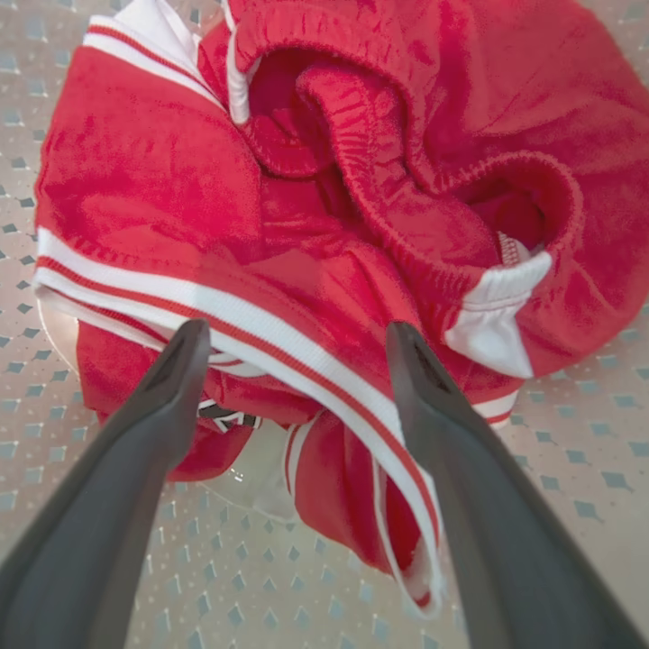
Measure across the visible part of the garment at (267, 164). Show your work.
Real size ~ 20.0 cm
Endpoints: (80, 48), (580, 358)
Size in the image = sqrt((580 - 80)**2 + (358 - 48)**2) = 588 px
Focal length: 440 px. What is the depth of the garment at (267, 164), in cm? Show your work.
Distance = focal length * real size / size in the image = 440 * 20.0 / 588 = 15.0 cm
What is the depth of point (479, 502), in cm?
6.5
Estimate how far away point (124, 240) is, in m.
0.126
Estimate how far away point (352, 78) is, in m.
0.141
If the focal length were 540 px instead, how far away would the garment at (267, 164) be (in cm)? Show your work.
Distance = focal length * real size / size in the image = 540 * 20.0 / 588 = 18.4 cm
